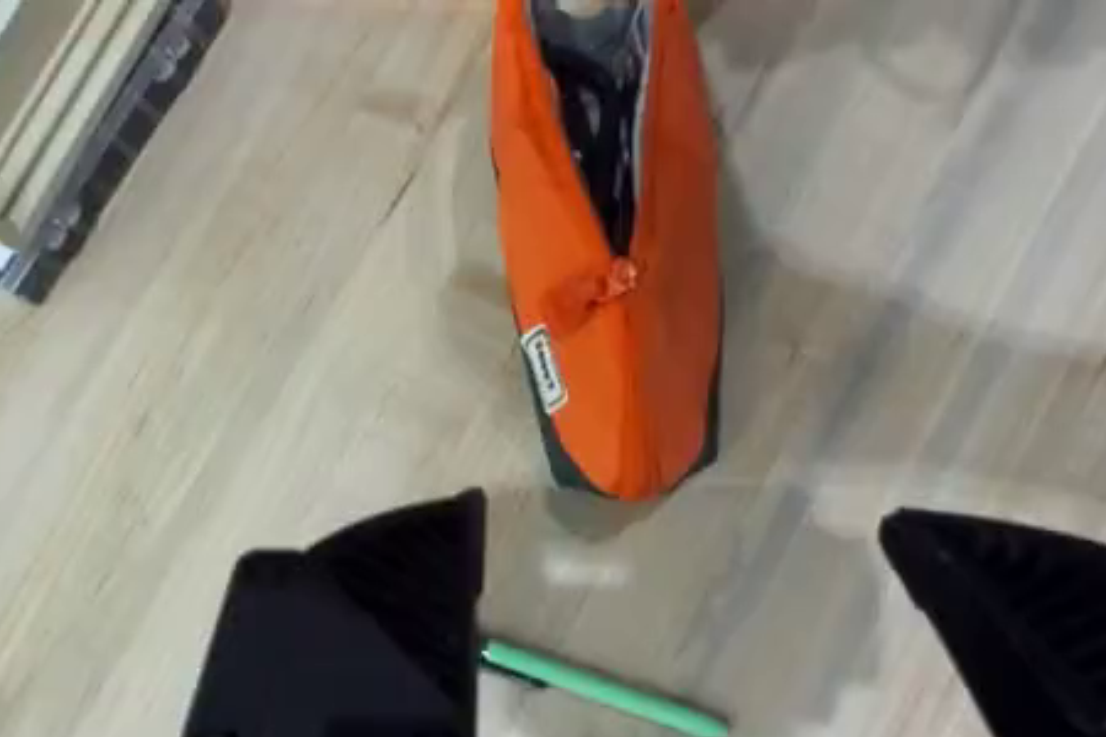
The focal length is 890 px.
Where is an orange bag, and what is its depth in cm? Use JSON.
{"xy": [603, 136], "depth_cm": 42.2}
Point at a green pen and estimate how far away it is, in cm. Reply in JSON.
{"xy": [532, 666], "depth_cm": 41.4}
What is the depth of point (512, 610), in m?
0.424
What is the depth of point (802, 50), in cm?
45.3
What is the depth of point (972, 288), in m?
0.425
